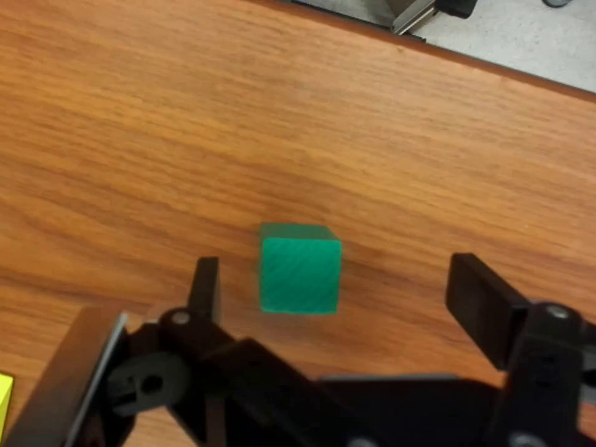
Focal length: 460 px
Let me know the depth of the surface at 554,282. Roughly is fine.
Around 9 inches

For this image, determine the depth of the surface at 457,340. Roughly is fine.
Around 9 inches

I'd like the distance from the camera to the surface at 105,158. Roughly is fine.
Around 7 inches

